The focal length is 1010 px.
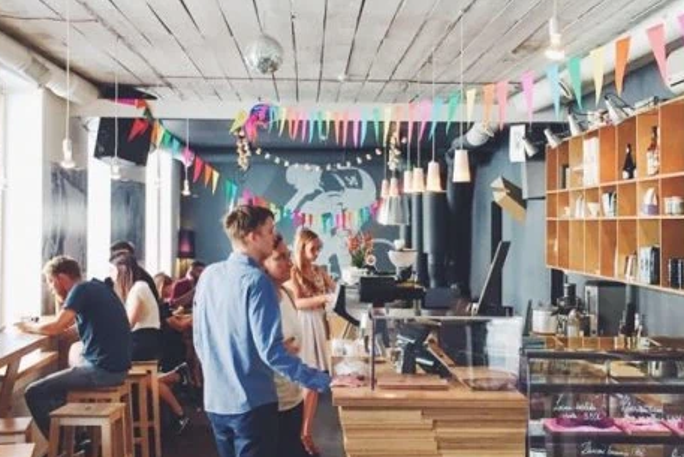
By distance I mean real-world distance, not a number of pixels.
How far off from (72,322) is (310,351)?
1.61 metres

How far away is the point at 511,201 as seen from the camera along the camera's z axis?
9.66 metres

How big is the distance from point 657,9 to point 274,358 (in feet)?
9.71

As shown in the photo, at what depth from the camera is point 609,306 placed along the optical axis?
260 inches

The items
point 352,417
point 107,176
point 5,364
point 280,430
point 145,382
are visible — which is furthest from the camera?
point 107,176

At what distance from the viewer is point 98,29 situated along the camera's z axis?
6.09 meters

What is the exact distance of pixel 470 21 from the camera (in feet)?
18.7

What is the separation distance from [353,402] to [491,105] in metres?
3.74

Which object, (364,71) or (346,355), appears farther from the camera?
(364,71)

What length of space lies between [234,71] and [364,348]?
3351mm

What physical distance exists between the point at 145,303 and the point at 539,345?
3752mm

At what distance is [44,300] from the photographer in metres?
7.57

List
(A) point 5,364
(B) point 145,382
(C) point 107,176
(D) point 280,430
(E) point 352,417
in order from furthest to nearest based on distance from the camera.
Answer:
(C) point 107,176 → (B) point 145,382 → (A) point 5,364 → (D) point 280,430 → (E) point 352,417

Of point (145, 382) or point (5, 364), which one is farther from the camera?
point (145, 382)

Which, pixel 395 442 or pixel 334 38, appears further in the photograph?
pixel 334 38

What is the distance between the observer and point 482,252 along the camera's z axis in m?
12.6

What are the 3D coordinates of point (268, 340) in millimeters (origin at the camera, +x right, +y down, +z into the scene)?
(-273, 419, 3764)

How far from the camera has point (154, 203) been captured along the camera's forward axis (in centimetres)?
1336

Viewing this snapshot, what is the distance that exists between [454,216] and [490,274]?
804 centimetres

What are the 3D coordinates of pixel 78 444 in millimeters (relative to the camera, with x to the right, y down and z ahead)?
(-1788, 1464, 6857)

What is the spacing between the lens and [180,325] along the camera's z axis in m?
8.26

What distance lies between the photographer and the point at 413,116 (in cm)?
787

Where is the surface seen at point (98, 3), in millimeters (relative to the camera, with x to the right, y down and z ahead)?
(-1269, -1166, 5373)
